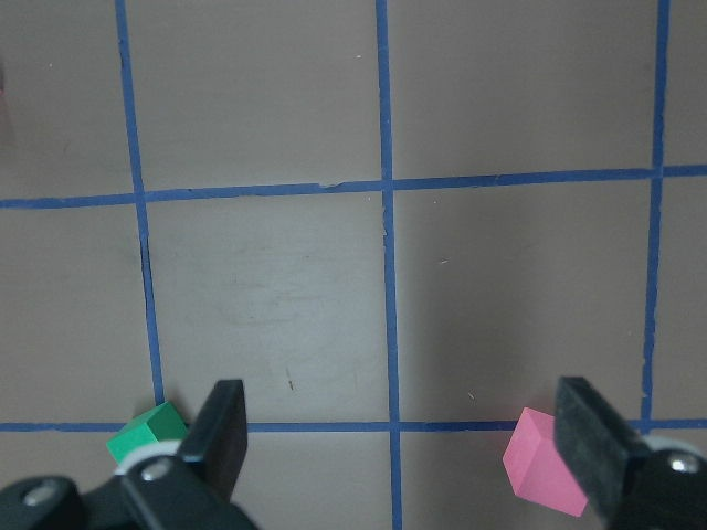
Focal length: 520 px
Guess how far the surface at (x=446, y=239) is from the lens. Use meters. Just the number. 0.479
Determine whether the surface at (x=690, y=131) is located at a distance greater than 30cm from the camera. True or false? true
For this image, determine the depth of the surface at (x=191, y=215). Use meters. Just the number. 0.495
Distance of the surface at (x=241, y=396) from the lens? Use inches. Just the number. 5.5
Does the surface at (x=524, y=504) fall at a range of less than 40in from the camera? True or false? true
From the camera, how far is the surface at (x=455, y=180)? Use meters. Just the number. 0.470
